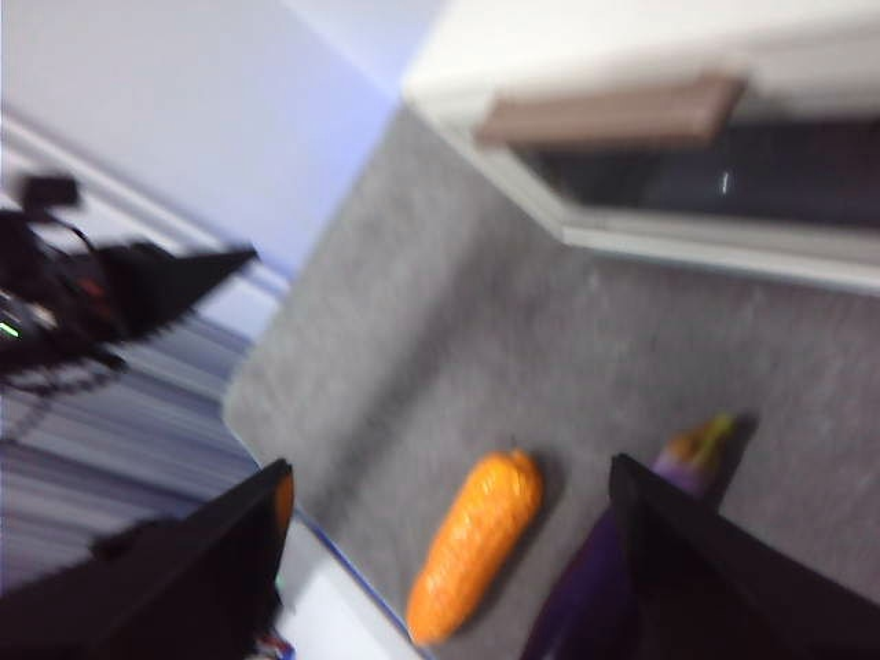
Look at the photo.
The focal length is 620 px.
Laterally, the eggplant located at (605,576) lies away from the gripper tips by 81 mm right.
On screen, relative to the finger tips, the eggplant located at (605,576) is lower.
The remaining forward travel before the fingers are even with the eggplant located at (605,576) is 153 mm.
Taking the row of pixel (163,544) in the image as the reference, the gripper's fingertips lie above it.
